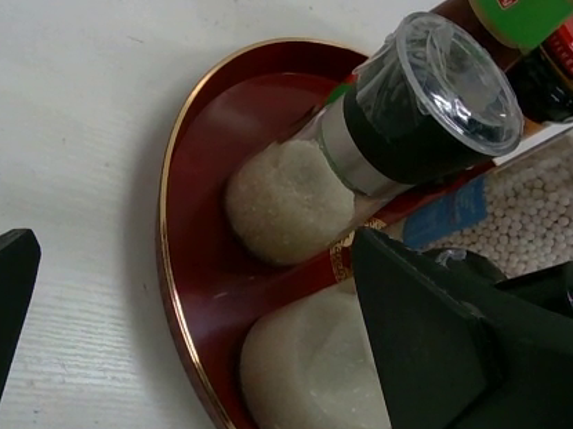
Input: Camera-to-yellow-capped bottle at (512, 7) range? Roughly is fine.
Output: Roughly 232 millimetres.
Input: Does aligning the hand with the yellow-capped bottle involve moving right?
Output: Yes.
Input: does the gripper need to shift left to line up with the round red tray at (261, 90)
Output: No.
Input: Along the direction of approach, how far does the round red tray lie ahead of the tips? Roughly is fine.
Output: 181 millimetres in the pointing direction.
